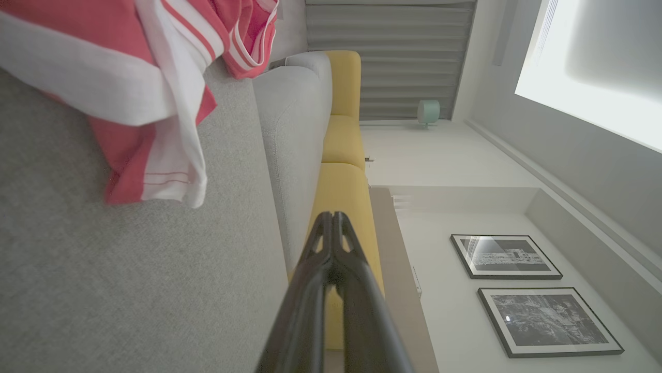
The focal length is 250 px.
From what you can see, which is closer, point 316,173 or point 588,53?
point 316,173

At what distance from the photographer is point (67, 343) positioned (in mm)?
113

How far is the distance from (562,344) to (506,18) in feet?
11.41

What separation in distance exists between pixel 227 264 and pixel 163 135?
0.16m

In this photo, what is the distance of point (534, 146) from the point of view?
98.20 inches

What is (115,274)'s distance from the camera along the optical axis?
138 millimetres

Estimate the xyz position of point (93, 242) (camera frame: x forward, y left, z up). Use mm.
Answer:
(125, 121, -23)

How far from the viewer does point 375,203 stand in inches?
76.18

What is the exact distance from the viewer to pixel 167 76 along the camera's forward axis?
0.361 ft

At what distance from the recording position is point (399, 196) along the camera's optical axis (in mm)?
2208

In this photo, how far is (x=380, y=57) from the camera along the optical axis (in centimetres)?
340.9

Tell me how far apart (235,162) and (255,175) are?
0.229 feet

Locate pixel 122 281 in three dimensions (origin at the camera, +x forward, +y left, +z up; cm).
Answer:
(14.2, 12.0, -4.9)

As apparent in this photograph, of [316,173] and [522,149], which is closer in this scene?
[316,173]

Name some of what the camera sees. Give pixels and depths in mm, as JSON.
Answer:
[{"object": "garment", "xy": [150, 93], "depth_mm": 99}]

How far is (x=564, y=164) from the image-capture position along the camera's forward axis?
2142 mm

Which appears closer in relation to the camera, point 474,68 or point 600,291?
point 600,291

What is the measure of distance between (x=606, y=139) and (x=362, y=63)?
273.1 cm
